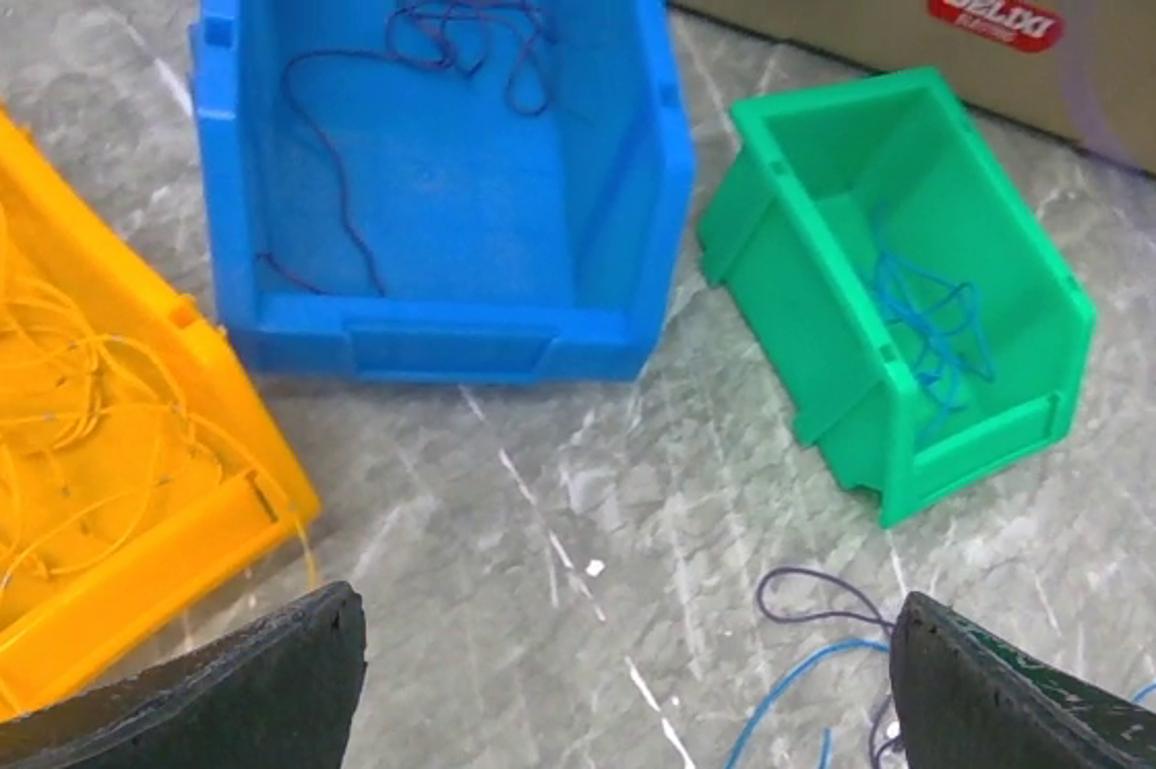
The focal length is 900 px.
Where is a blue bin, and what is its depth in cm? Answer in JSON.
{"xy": [515, 164], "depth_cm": 41.2}
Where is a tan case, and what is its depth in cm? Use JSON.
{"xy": [1082, 67], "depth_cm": 49.3}
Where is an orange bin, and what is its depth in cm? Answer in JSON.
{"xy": [48, 476], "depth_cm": 30.2}
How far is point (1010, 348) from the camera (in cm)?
42.4
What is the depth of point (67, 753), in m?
0.078
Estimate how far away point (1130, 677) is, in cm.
42.3
